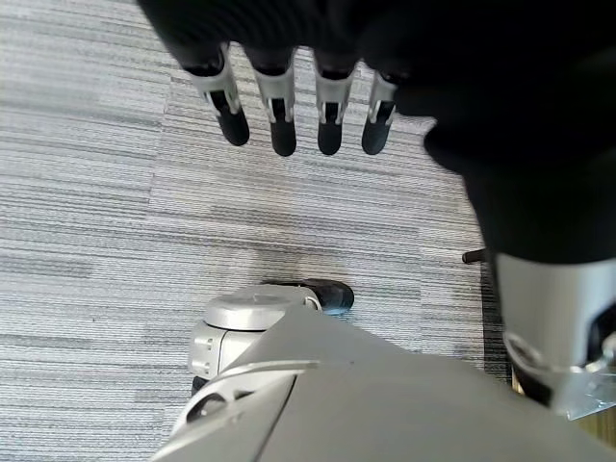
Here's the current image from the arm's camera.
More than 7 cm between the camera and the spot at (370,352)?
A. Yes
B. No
A. Yes

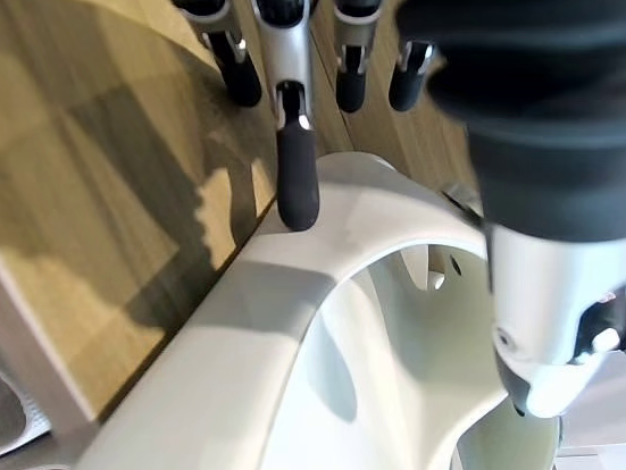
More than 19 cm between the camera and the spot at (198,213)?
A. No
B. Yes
A. No

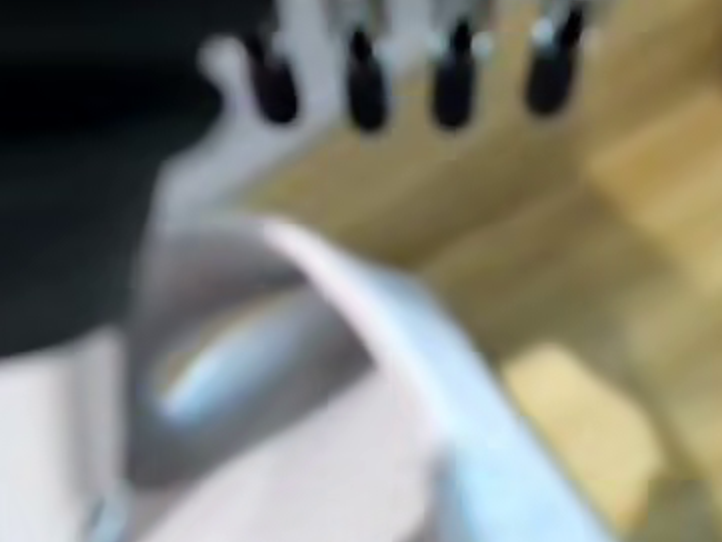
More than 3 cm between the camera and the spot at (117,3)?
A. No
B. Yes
B. Yes

